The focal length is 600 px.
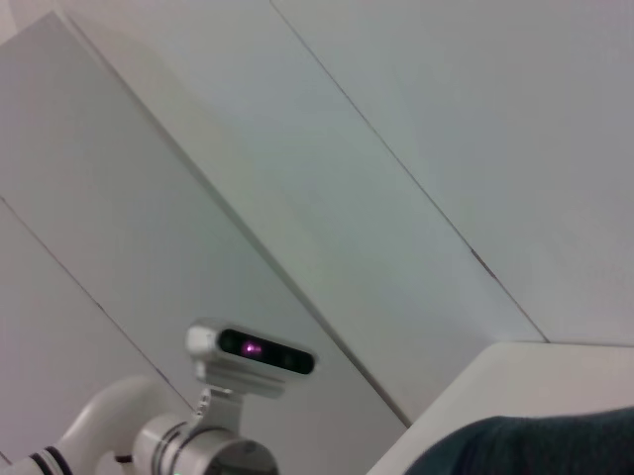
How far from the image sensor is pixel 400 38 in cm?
55.5

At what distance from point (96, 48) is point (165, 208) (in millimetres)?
402

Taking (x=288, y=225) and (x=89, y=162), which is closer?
(x=288, y=225)

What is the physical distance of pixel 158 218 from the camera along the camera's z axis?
144.2 cm

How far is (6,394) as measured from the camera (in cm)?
135.2

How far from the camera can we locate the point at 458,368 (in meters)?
0.996

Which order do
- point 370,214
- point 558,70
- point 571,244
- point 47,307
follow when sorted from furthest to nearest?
1. point 47,307
2. point 370,214
3. point 571,244
4. point 558,70

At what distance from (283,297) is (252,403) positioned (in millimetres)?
267

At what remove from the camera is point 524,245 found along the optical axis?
0.631 meters

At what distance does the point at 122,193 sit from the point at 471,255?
96.9 centimetres

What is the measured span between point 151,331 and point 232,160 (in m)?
0.511

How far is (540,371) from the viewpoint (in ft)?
2.267

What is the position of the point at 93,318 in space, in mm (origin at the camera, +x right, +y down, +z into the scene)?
(-533, 181, 1401)

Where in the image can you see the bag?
(535, 446)

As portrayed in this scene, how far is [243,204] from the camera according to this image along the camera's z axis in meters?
1.335

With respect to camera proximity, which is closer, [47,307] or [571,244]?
[571,244]

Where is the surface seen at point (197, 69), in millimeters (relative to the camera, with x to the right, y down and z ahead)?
(-198, -269, 948)

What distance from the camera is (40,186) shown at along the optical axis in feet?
4.566
